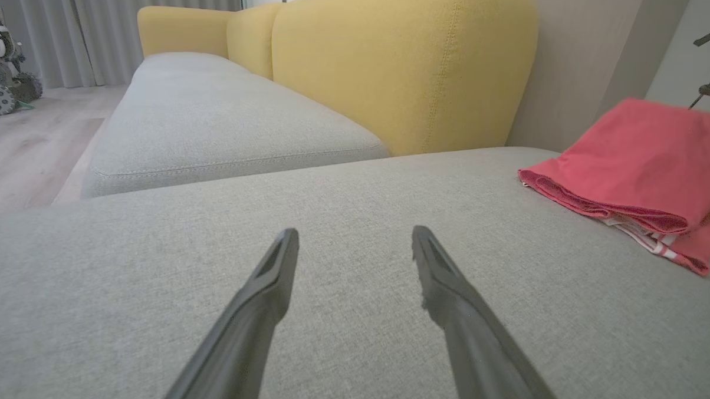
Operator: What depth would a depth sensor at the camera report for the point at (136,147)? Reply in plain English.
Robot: 45 centimeters.
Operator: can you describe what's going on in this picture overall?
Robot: it's a close view across a grey sofa with yellow back cushions, with two gripper fingers reaching in from the bottom. a folded red cloth sits on the right side of the seat. there's a pale wood-look floor and grey curtains in the background on the left.
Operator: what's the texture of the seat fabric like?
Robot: it's a woven fabric with a fine, speckled grain.
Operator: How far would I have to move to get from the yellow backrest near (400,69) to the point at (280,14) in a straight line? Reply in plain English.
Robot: approx 90 centimeters
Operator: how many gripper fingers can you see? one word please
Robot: two
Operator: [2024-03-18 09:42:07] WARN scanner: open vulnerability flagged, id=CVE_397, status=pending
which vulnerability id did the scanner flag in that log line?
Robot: CVE_397
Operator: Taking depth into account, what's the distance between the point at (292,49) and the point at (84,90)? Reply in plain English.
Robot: About 256 centimeters apart.
